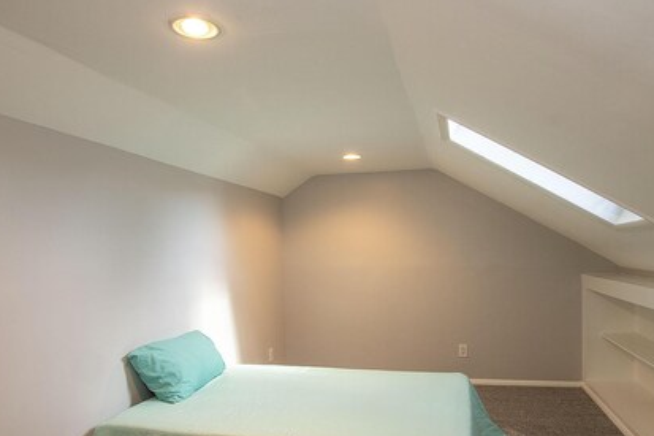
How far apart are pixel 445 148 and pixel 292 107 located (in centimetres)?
123

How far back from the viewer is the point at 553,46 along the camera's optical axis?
1092 mm

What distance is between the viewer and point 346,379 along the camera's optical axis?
2565mm

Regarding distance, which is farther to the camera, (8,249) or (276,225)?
(276,225)

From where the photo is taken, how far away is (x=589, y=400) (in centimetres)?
323

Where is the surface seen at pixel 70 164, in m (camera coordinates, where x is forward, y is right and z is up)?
(2.18, -1.24, 0.25)

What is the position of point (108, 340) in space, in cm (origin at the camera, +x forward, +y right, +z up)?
(225, -115, -66)

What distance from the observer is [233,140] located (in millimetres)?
3057

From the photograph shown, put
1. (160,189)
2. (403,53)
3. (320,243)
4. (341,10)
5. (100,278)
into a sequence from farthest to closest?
(320,243) → (160,189) → (100,278) → (403,53) → (341,10)

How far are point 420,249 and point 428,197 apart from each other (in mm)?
532

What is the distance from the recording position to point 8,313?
180 cm

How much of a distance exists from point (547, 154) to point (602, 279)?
1.87 m

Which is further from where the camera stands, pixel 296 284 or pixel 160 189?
pixel 296 284

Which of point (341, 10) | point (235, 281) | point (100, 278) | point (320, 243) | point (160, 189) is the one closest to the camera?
point (341, 10)

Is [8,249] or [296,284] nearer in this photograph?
[8,249]

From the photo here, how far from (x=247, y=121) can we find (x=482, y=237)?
8.18 feet

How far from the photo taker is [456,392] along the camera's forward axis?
2274mm

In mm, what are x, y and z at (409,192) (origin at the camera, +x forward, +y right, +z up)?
(4170, 855, 241)

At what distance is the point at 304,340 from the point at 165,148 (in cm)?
251

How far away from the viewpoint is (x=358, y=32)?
61.8 inches

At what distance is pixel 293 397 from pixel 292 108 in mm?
1649

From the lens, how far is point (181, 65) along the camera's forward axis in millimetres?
1907

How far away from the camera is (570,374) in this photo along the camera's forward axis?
11.8ft
